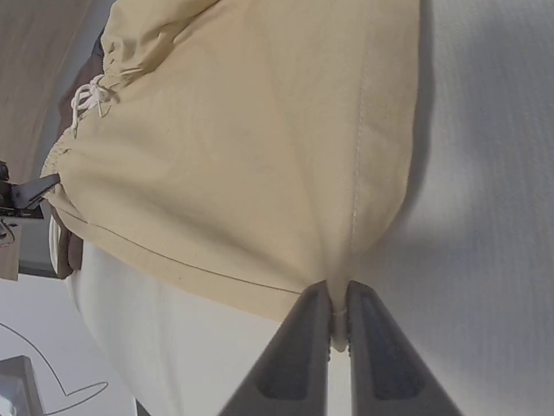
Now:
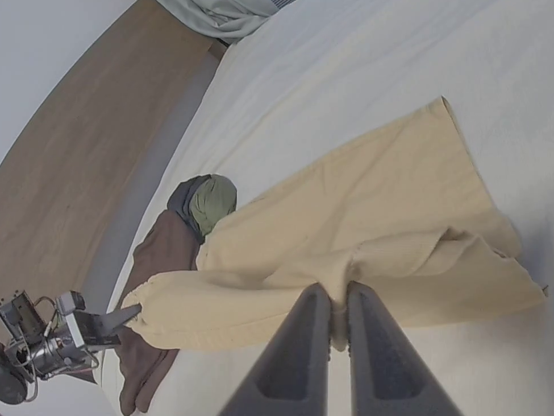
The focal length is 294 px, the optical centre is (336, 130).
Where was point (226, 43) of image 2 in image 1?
out of view
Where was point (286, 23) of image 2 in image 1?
out of view
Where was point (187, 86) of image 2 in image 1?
out of view
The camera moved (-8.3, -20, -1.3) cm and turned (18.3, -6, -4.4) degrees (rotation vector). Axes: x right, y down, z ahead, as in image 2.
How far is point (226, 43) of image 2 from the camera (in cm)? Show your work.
Match in image 1: out of view, so can't triangulate
Depth by eye ≈ 136.7 cm
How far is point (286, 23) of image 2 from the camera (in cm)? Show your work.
Match in image 1: out of view, so can't triangulate
Depth by eye ≈ 102.2 cm
